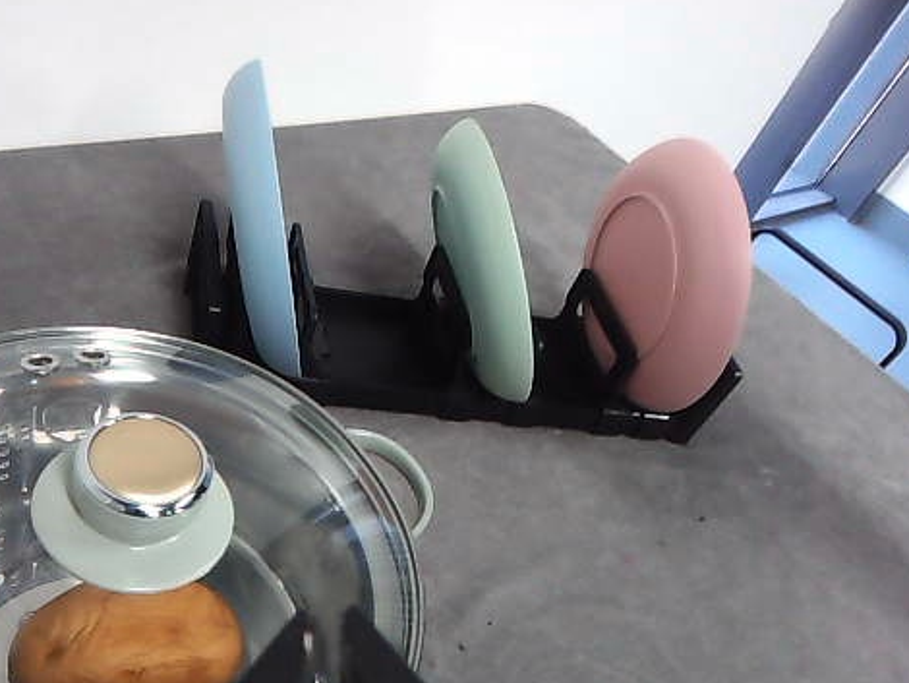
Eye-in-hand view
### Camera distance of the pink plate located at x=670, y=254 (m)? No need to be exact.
0.60 m

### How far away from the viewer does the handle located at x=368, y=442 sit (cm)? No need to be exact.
44 cm

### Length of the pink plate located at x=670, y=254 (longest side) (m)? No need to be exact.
0.18 m

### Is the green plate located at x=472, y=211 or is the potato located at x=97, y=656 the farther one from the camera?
the green plate

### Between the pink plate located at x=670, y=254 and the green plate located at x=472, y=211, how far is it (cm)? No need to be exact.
16 cm

